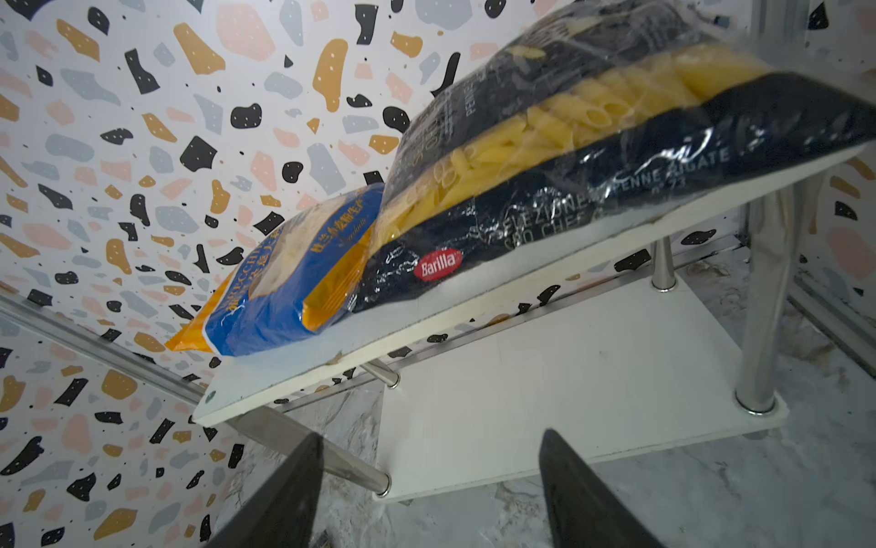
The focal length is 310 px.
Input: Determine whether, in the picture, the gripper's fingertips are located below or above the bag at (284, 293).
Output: below
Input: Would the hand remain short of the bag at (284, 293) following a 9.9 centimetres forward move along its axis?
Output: yes
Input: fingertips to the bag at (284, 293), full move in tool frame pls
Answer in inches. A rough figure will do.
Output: left 4 inches; down 1 inch; forward 5 inches
